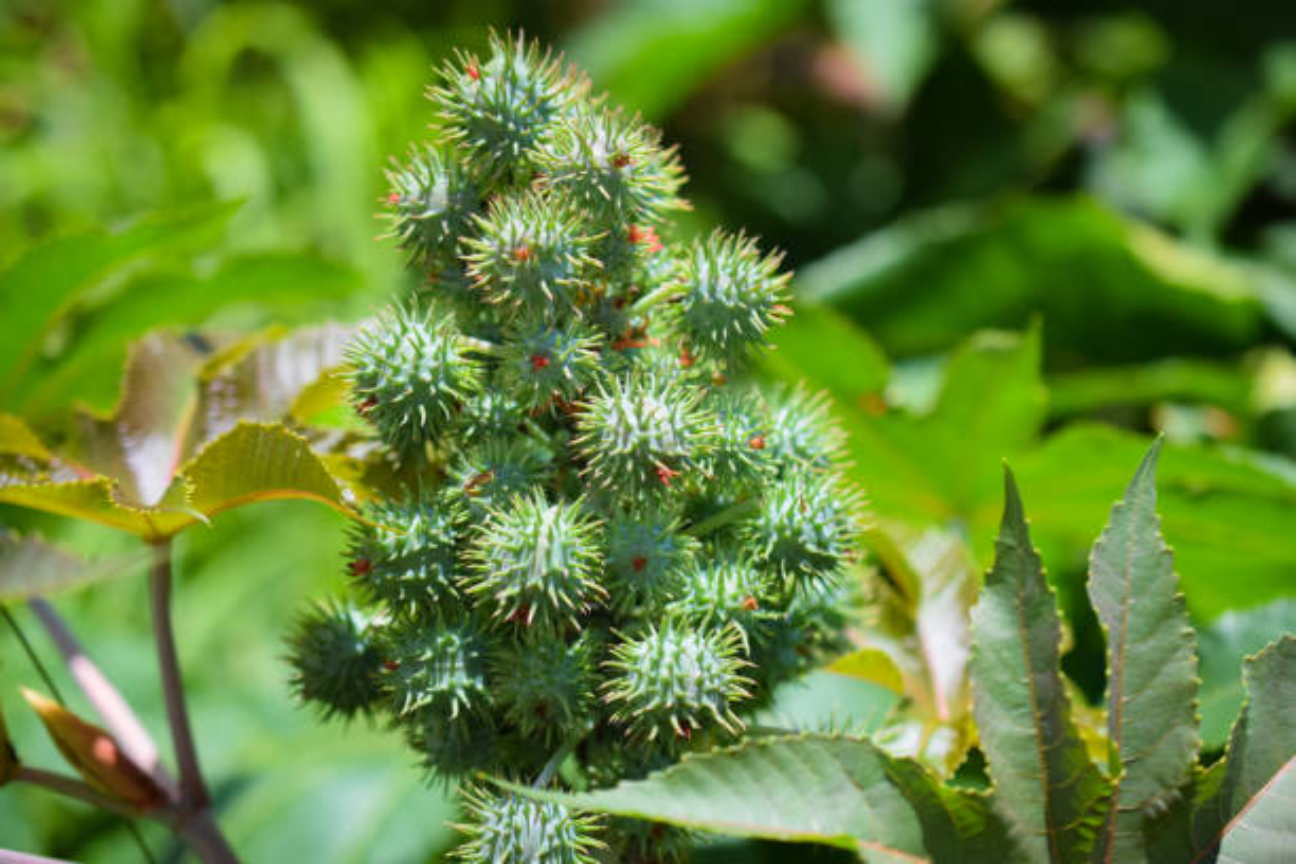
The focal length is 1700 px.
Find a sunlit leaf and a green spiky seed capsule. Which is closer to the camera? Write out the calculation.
Sunlit leaf: pixel (1045, 278), depth ≈ 53.4 cm
Green spiky seed capsule: pixel (610, 168), depth ≈ 27.0 cm
Comparison: 27.0 < 53.4
Closer to the camera: green spiky seed capsule
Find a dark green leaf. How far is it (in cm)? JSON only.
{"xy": [172, 308], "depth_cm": 38.1}
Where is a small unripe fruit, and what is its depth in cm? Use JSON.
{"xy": [411, 375], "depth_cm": 27.0}
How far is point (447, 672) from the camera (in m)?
0.269
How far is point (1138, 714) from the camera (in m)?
0.269
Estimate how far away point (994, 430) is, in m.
0.394
